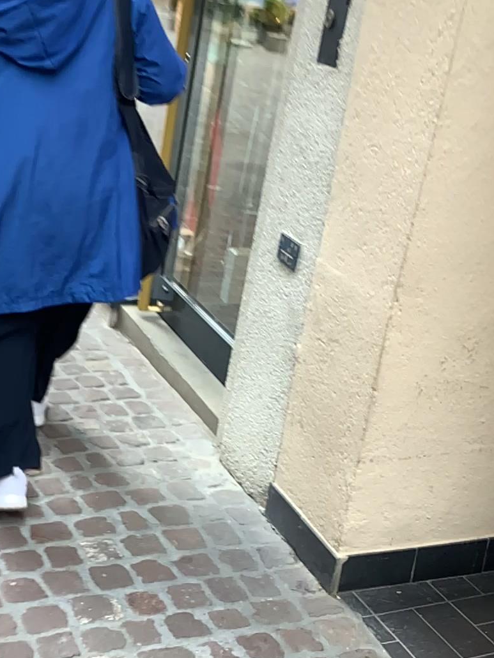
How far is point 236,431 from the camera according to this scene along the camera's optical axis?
282cm

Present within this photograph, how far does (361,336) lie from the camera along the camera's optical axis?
233 centimetres

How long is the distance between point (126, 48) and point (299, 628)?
1400 mm

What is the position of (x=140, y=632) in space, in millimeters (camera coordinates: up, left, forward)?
(-647, 225, 2146)

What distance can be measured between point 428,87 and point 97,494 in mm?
1349

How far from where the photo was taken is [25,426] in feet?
8.43

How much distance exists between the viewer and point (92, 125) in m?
2.44

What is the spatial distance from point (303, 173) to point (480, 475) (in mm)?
854

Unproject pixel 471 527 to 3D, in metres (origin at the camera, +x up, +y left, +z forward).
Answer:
(-0.49, -0.55, 2.52)

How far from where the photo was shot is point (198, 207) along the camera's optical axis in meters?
3.86

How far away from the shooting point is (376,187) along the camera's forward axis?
2301 millimetres

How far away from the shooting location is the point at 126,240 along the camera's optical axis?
102 inches

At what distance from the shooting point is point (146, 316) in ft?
13.2

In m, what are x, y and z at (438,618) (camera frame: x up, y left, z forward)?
(-0.66, -0.44, 2.33)

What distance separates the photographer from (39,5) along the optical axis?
2.34 m
